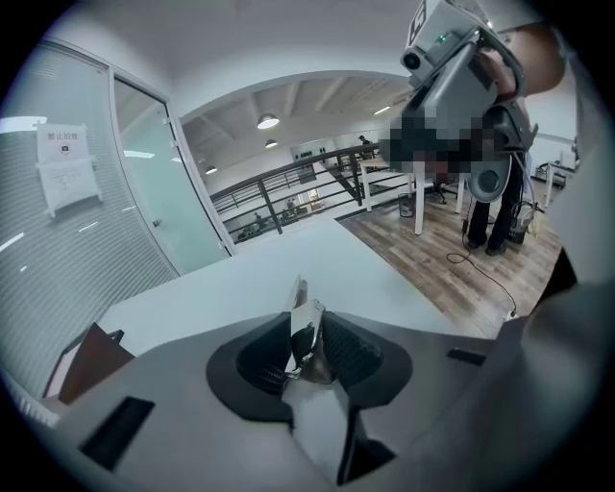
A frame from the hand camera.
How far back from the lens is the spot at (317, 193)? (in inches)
91.6
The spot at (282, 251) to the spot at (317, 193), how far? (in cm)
221.7
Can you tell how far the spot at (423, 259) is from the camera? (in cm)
102.8
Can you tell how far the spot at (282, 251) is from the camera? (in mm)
289
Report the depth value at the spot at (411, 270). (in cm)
99.2
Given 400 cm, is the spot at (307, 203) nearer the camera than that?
Yes
